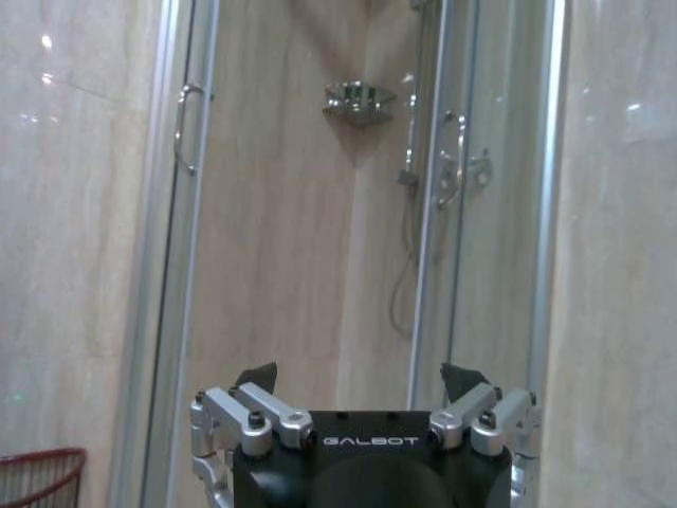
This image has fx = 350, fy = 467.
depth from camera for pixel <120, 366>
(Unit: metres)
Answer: 1.063
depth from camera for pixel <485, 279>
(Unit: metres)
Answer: 1.058
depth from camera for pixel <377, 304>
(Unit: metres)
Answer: 1.396
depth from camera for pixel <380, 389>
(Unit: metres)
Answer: 1.325
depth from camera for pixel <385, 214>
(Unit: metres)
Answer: 1.423
